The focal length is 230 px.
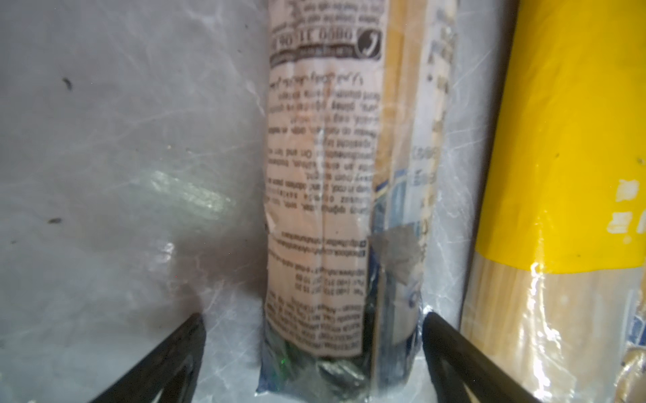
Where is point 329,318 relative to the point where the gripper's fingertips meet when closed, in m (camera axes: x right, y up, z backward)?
(0.006, 0.013, 0.019)

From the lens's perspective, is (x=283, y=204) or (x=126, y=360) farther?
(x=126, y=360)

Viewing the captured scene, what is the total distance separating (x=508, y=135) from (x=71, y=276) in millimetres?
186

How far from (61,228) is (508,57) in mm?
197

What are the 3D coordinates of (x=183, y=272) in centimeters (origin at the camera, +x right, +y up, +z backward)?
(-5.5, -2.9, -9.4)

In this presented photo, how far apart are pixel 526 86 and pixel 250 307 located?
147mm

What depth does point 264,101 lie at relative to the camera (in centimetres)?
8.8

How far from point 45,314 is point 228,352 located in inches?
2.77

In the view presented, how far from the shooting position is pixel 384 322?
8.0 centimetres

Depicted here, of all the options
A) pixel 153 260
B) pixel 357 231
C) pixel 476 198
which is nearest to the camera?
pixel 357 231

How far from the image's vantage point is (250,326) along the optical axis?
106 millimetres

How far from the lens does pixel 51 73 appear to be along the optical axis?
0.07 metres

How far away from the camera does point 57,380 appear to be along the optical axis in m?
0.09

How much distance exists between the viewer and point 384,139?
64 millimetres

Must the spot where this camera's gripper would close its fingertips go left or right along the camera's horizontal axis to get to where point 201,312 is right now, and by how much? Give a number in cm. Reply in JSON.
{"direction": "left", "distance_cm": 4.9}

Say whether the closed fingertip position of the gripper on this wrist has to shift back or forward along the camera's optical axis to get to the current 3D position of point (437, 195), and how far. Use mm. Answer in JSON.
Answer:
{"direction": "forward", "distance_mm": 19}

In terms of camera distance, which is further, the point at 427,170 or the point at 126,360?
the point at 126,360

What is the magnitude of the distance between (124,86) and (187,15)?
31 mm

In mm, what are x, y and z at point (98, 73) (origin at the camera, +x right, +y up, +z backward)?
(-72, 39, -75)

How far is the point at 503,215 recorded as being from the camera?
0.10 m

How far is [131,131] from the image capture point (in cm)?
8.0

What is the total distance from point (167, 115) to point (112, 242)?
0.164 feet

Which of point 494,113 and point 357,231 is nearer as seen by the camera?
point 357,231

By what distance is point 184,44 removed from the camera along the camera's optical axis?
78 millimetres

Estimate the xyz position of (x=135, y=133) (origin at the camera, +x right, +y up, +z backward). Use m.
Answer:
(-0.064, 0.021, -0.081)

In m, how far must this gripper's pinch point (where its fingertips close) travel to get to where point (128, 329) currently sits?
0.08

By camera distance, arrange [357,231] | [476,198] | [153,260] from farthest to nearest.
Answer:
[476,198] → [153,260] → [357,231]
